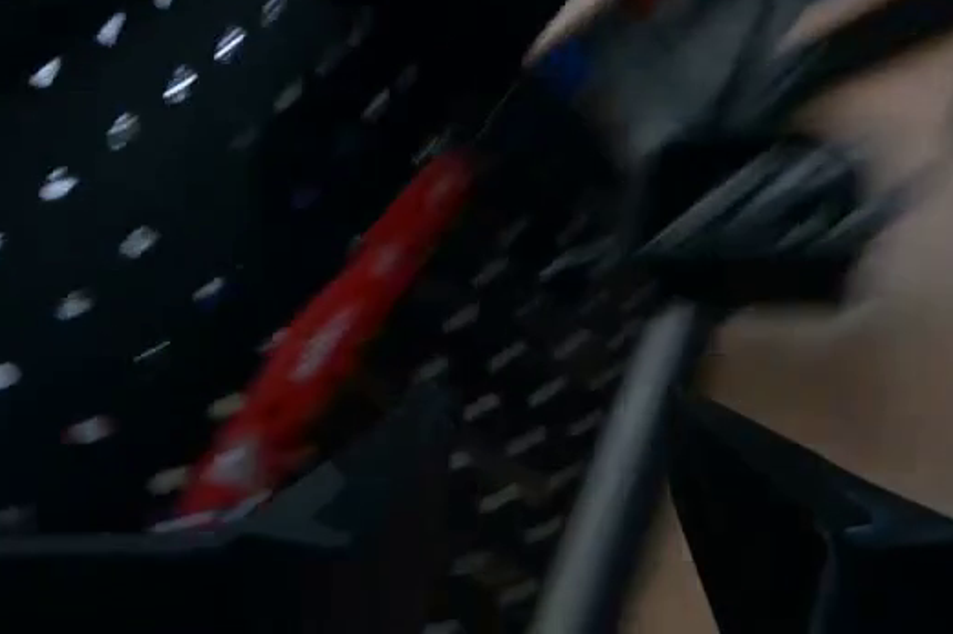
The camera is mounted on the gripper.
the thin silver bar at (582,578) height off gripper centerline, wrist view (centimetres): down by 18.6
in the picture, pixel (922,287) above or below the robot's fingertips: above
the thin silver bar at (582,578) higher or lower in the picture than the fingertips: lower
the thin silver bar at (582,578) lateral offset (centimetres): right by 2.8
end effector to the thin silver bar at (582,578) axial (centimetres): 15.0
